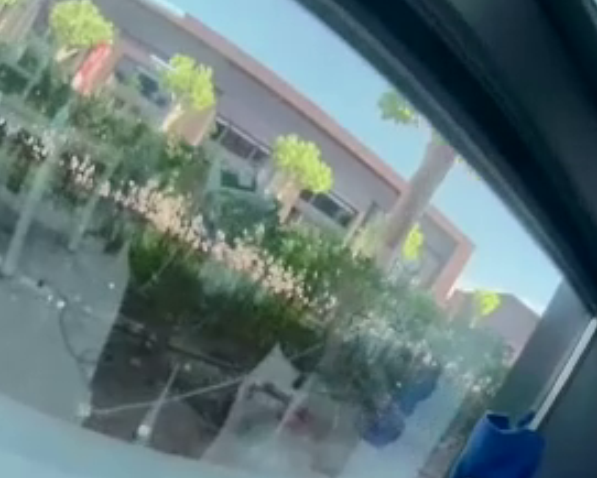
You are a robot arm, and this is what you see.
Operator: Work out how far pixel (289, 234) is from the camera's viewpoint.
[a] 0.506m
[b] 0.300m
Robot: b
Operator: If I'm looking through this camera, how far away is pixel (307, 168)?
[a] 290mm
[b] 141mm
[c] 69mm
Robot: a
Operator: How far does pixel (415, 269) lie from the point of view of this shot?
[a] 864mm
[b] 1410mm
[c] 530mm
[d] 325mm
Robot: d
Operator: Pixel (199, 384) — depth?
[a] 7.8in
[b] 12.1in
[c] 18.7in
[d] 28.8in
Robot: b
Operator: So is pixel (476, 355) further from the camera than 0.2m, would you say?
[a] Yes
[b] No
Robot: a
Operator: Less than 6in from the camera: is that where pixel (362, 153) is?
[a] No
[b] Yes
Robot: a
